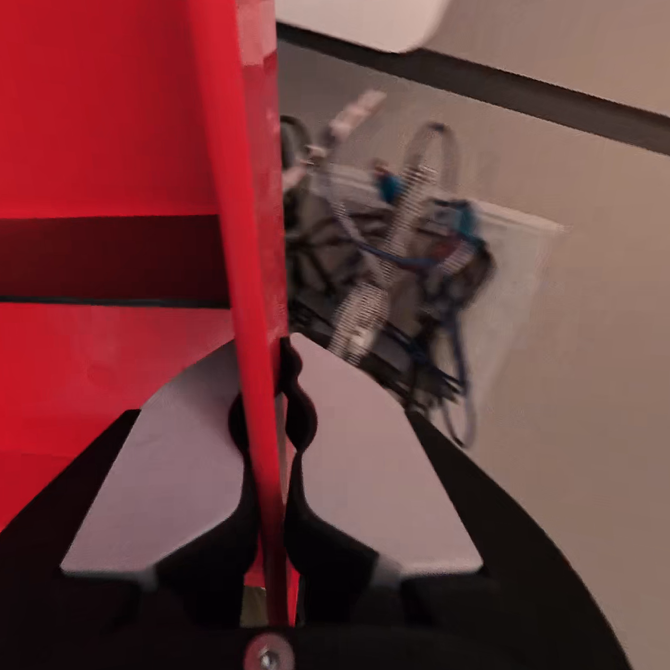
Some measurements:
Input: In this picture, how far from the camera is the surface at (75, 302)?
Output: roughly 4.2 inches
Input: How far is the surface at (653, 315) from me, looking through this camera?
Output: roughly 15.7 inches
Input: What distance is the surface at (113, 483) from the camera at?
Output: roughly 2.8 inches
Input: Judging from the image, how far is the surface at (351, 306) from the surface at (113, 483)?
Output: roughly 10.2 inches
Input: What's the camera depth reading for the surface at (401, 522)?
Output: roughly 2.8 inches
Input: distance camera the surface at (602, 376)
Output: roughly 16.2 inches
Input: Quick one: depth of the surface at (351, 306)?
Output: roughly 12.6 inches
